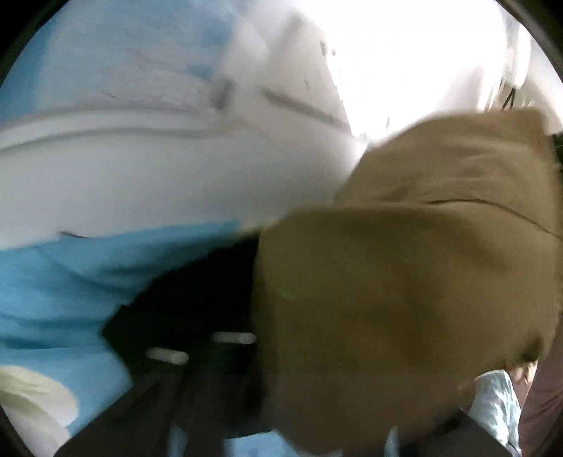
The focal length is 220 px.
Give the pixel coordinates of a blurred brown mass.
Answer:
(404,281)

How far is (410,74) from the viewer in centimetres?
23.1
